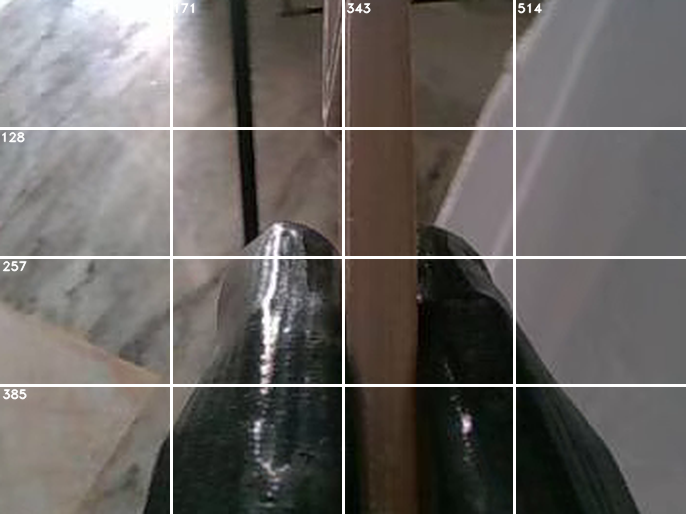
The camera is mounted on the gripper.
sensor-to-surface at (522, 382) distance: 0.064 meters
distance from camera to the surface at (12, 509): 0.782 meters
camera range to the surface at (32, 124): 1.083 meters
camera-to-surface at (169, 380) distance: 0.862 meters
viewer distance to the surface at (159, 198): 1.006 meters
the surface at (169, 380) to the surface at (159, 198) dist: 0.258 meters
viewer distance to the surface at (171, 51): 1.174 meters
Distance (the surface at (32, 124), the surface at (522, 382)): 1.131 meters
